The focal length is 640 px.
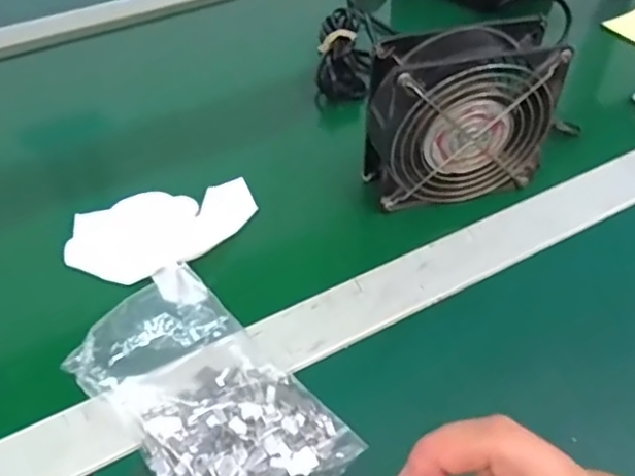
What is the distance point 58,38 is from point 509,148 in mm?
504

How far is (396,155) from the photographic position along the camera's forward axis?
0.426 m

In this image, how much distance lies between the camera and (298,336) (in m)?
0.378

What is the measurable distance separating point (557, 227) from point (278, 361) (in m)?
0.217

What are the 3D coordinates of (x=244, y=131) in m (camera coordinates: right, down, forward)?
(-0.115, -0.169, 1.005)

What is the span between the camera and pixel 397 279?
40.5 cm

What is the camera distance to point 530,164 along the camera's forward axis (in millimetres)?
464

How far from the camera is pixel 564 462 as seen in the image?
214mm

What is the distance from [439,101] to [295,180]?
2.061 feet

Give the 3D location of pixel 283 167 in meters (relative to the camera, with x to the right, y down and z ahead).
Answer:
(-0.054, -0.113, 1.019)

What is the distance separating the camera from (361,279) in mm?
407

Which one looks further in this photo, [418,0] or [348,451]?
[418,0]

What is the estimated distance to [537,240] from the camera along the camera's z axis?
43.2 cm

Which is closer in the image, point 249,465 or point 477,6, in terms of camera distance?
point 249,465

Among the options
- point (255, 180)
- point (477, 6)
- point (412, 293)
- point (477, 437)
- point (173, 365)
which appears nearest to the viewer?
point (477, 437)

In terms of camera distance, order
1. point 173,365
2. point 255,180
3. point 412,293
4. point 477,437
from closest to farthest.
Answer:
point 477,437 → point 173,365 → point 412,293 → point 255,180

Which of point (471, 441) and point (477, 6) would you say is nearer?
point (471, 441)

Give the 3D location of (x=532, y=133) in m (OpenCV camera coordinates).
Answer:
(0.150, -0.073, 0.442)

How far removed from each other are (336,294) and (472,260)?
0.094 m

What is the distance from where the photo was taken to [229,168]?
1.026m

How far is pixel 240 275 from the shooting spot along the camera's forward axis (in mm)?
1065

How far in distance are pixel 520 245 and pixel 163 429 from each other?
256 mm

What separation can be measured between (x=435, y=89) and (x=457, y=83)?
0.047 feet
